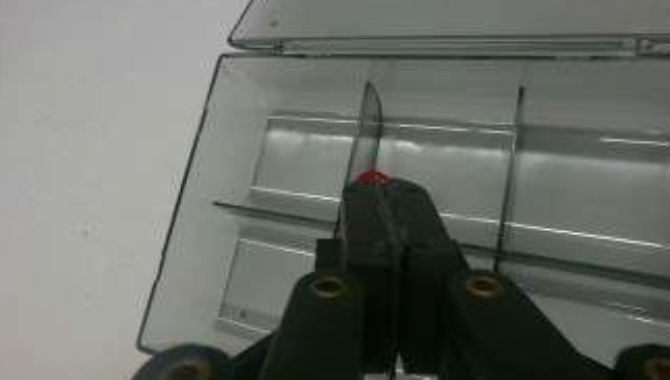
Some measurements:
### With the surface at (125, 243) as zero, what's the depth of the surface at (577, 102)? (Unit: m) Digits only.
-0.075

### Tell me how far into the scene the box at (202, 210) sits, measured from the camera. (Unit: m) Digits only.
0.188

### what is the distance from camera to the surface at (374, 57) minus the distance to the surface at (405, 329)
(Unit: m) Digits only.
0.086

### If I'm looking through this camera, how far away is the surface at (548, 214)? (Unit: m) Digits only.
0.166

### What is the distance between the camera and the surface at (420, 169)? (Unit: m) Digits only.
0.190

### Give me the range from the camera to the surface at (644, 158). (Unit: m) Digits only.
0.159

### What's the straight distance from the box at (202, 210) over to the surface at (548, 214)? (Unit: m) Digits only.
0.137

